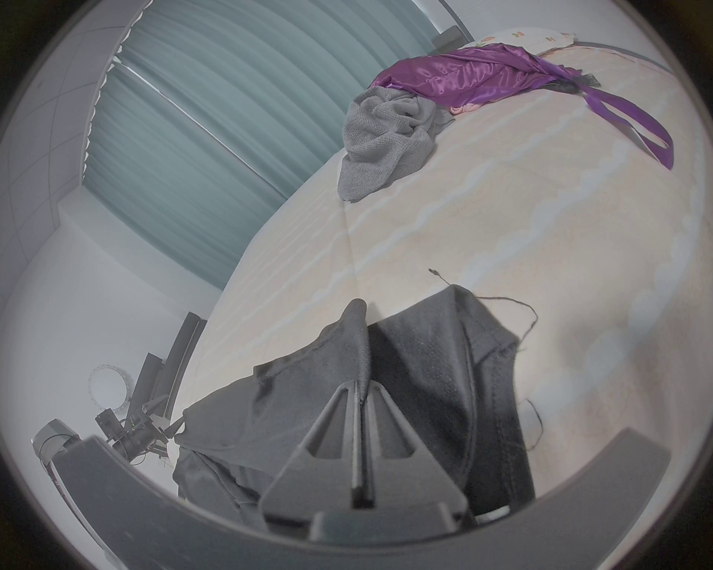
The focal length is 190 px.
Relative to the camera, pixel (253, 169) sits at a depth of 1.27 meters.
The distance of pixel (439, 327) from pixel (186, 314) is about 2.71 meters.
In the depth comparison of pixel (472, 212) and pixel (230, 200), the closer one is pixel (472, 212).
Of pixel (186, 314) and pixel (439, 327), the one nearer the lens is pixel (439, 327).
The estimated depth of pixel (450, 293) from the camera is 0.09 meters.
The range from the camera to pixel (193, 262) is 1.87 meters.
